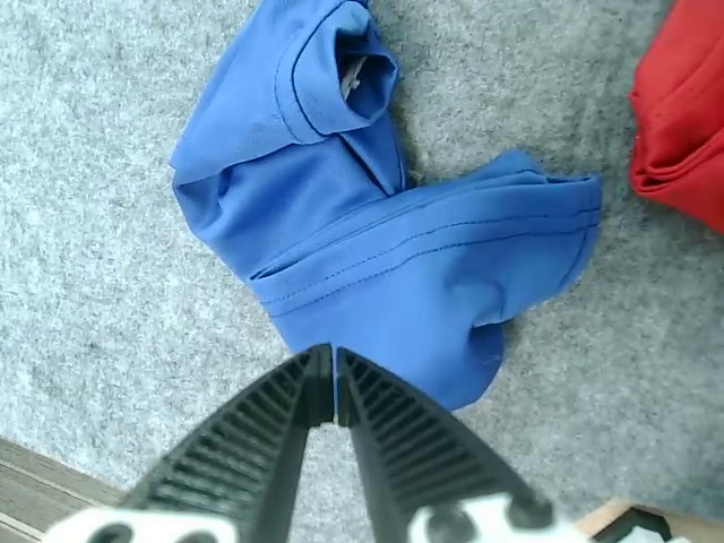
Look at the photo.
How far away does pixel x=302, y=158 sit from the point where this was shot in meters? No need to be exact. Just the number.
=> 0.20
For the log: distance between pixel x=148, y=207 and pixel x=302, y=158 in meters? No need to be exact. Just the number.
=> 0.11
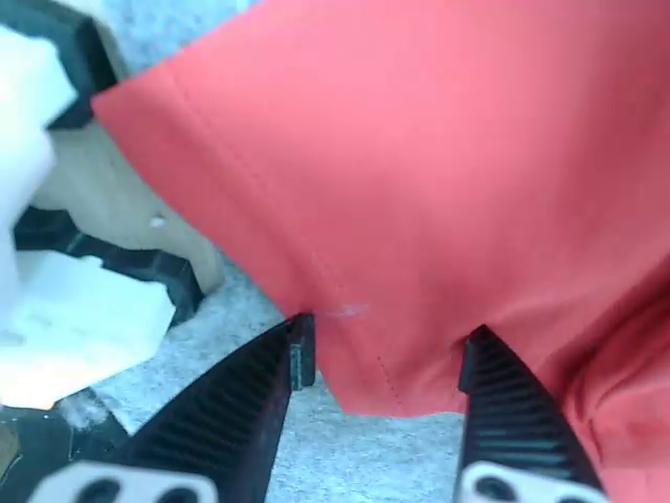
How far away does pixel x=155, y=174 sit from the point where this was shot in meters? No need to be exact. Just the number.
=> 0.10
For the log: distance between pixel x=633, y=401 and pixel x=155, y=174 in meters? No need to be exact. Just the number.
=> 0.14
